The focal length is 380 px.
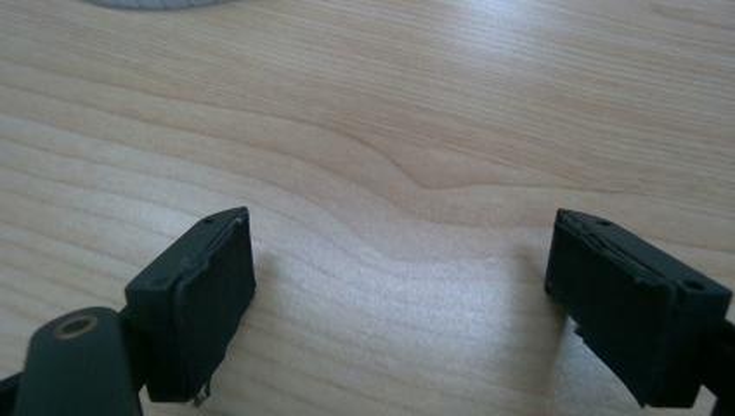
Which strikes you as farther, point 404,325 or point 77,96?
point 77,96

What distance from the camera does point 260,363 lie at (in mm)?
95

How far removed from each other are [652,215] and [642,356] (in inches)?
2.67

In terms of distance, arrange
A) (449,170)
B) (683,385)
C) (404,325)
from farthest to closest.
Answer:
(449,170)
(404,325)
(683,385)

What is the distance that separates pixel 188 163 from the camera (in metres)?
0.121

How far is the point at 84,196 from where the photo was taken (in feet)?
0.379

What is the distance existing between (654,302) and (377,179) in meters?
0.076

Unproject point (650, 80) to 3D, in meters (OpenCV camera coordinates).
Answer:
(0.104, -0.046, 0.136)

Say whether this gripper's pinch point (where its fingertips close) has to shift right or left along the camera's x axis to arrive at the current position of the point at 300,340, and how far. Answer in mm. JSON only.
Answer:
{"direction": "left", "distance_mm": 26}

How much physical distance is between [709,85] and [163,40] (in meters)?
0.204

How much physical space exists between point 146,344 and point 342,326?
0.161ft

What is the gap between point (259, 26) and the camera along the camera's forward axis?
14.8 centimetres

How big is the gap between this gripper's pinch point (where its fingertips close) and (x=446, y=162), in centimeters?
2.8

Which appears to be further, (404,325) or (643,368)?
(404,325)

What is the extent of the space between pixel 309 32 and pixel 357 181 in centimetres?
7.0

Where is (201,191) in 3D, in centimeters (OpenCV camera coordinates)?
(-5.1, -0.5, 11.6)

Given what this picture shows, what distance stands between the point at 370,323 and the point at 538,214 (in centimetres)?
6.0

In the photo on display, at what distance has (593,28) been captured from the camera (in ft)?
0.484

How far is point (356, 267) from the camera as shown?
0.348ft

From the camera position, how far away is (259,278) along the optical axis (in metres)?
0.105

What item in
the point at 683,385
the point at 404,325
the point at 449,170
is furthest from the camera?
the point at 449,170

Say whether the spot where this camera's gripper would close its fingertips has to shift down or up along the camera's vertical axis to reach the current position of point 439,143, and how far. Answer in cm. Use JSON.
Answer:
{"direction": "up", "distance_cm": 2.8}

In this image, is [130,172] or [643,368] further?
[130,172]

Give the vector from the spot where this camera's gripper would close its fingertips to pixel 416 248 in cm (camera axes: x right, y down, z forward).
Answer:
(0.6, 0.5, -0.4)

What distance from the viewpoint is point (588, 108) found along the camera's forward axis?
0.131 metres

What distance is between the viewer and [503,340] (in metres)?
0.098

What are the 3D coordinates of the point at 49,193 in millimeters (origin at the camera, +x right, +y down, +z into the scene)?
(-98, -4, 116)
